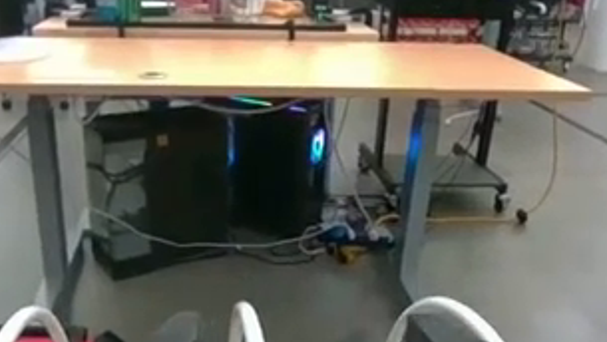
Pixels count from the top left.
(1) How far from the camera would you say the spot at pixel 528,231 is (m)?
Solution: 2.822 m
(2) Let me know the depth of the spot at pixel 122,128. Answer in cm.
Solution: 210.1 cm
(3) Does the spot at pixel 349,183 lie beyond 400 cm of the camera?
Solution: nope
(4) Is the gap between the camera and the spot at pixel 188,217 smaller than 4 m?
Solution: yep
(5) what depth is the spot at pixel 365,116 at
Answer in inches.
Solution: 138.3 in
